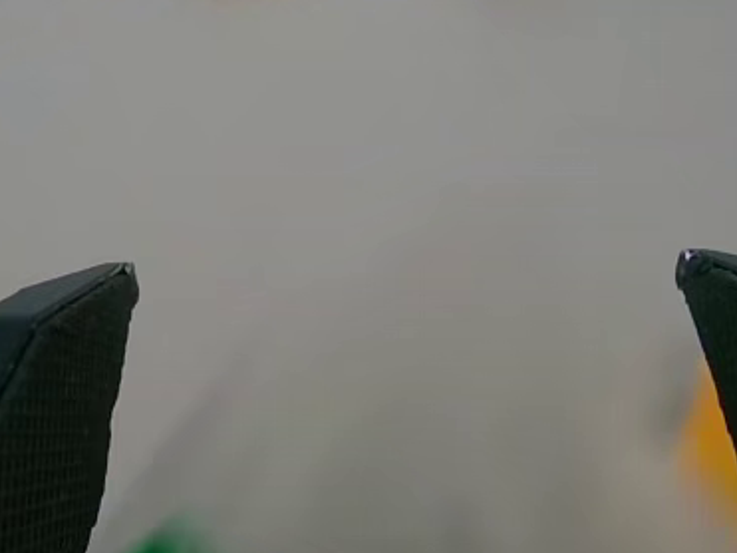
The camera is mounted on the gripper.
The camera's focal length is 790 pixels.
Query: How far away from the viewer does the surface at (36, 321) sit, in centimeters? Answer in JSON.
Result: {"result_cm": 7.5}
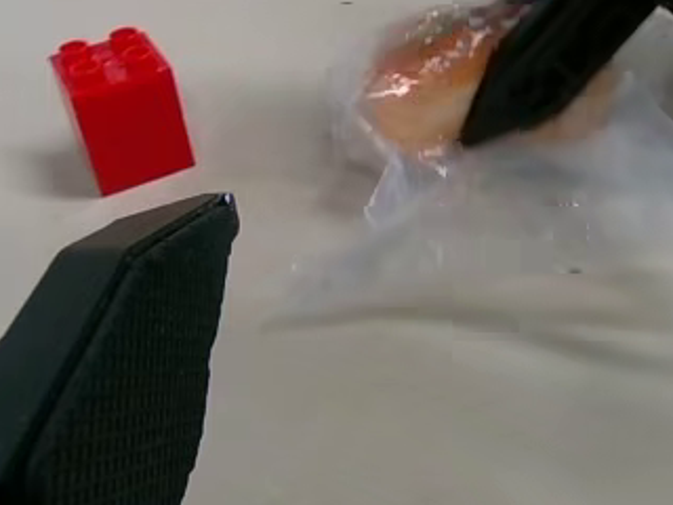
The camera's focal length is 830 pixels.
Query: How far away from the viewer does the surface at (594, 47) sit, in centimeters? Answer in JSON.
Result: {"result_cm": 22.4}
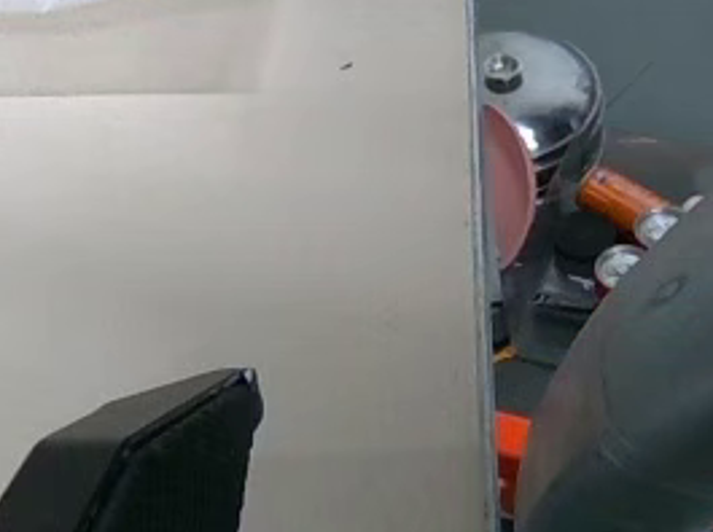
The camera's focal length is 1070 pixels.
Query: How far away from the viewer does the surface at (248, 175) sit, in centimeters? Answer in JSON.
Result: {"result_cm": 16.1}
